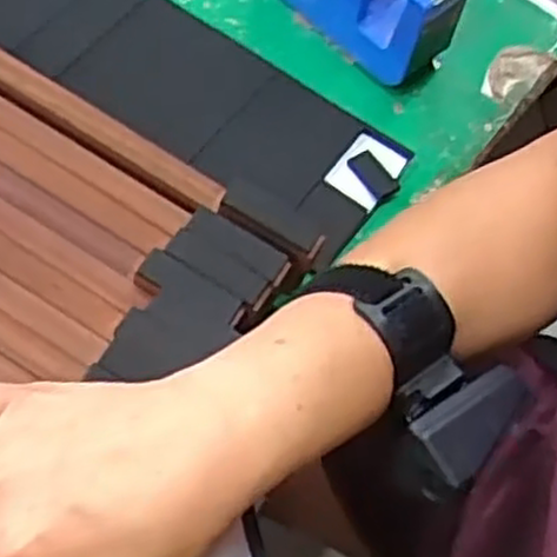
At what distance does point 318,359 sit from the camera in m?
0.34

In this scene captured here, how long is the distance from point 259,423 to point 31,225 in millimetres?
167

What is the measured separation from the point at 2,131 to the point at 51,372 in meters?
0.13

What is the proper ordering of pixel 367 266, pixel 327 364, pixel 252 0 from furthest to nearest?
pixel 252 0 → pixel 367 266 → pixel 327 364

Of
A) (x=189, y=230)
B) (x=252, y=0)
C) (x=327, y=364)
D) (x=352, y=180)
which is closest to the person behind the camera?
(x=327, y=364)

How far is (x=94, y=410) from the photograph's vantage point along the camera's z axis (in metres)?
0.34

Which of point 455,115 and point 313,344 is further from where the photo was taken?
point 455,115

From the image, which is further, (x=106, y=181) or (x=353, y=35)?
(x=353, y=35)

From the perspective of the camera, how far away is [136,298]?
0.42m

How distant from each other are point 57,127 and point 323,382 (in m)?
0.20

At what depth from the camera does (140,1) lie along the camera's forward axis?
553 millimetres

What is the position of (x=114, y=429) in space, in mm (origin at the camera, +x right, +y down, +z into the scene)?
(-60, 55, 328)

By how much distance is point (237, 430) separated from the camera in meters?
0.33

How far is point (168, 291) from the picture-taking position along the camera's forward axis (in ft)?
1.33

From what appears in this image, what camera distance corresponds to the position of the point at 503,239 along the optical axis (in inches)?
15.69

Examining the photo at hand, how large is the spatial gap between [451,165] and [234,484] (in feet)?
0.89

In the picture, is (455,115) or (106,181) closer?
(106,181)

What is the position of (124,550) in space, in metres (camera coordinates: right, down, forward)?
(-0.052, 0.092, 0.307)

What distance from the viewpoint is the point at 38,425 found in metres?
0.33

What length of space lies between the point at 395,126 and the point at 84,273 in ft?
0.70

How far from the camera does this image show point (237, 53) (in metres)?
0.54

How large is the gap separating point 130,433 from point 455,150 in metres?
0.29

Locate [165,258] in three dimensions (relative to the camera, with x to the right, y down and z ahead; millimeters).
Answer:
(-53, -9, 413)
